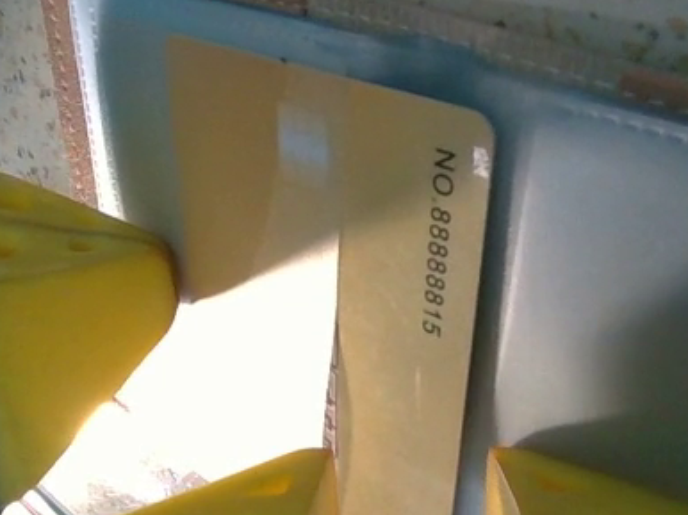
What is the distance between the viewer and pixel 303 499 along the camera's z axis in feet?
0.25

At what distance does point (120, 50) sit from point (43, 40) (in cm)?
3.8

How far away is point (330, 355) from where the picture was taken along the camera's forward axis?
0.345 feet

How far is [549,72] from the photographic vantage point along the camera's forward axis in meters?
0.07

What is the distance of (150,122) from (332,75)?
1.57 inches

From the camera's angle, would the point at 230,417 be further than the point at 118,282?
Yes

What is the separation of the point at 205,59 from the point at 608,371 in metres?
0.07

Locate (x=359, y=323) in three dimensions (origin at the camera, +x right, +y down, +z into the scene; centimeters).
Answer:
(0.2, 0.9, 9.8)

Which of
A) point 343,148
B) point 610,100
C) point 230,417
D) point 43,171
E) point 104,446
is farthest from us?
point 104,446

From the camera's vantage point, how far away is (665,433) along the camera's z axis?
0.07 metres

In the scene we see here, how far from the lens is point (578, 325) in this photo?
77 mm

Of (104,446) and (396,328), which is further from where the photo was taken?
(104,446)

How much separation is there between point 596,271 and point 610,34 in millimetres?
25

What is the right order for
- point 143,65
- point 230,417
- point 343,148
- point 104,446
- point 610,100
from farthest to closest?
point 104,446
point 230,417
point 143,65
point 343,148
point 610,100

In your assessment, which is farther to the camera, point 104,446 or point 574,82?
point 104,446

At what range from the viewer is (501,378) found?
87 millimetres

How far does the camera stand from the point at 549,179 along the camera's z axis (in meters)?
0.07

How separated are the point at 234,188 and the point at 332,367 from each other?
3.1 centimetres

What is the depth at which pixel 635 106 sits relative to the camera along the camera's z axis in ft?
0.22

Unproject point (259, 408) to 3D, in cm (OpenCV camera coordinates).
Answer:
(-1.5, 2.7, 12.6)

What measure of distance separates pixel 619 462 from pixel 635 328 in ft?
0.06

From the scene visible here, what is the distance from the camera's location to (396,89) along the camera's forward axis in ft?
0.27

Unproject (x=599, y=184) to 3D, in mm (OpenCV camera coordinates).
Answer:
(26, -8, 70)
